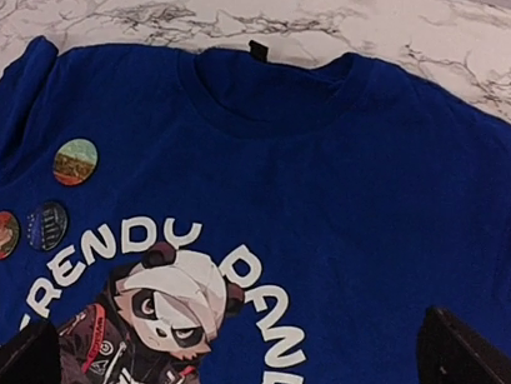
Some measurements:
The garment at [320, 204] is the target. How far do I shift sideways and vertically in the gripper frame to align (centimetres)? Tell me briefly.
Shift 6 cm right and 8 cm down.
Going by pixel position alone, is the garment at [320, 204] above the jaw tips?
Yes.
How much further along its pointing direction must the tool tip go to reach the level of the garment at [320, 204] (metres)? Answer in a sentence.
Along where the gripper points, the separation between its tips and the garment at [320, 204] is 0.17 m.
